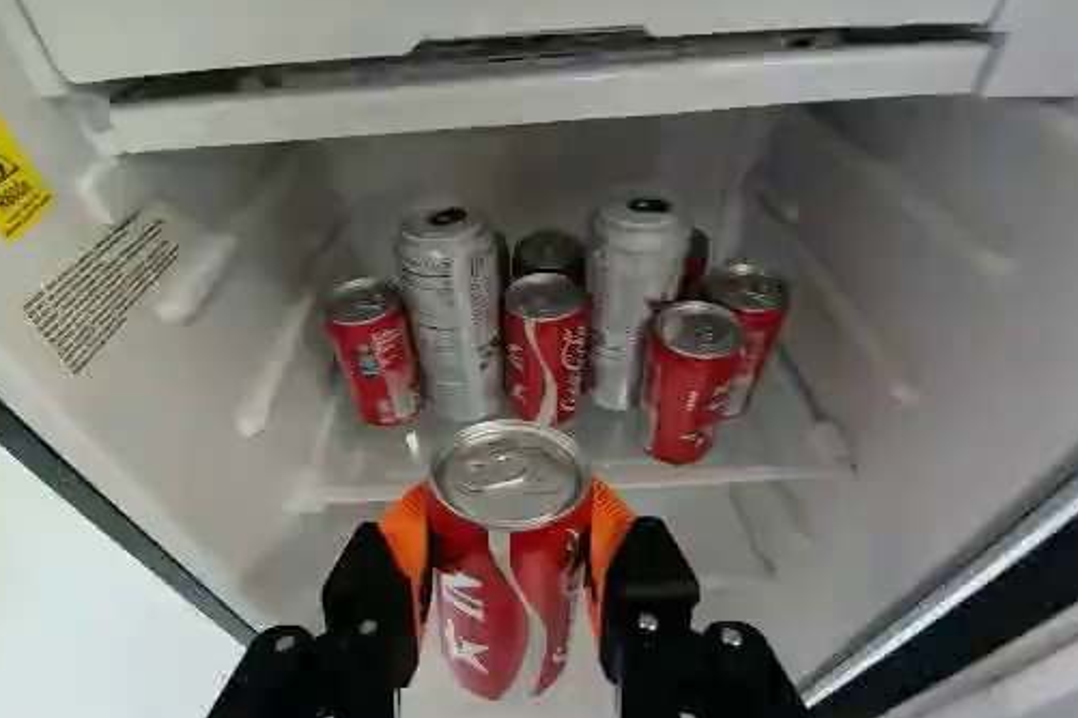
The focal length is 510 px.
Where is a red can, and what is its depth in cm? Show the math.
Location: (543, 304)
Opposite edges: (508, 349), (586, 349)
Span in pixels = 586 - 508 = 78 px
Actual span ≈ 5.1 cm
Distance = focal length · actual span / span in pixels = 510 · 5.1 / 78 = 33.3 cm
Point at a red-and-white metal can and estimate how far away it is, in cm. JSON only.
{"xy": [739, 286], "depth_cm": 33.3}
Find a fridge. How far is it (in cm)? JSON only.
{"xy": [112, 115], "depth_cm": 18.7}
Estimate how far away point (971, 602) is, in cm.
26.3
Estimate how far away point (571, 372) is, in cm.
34.6
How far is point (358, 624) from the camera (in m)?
0.12
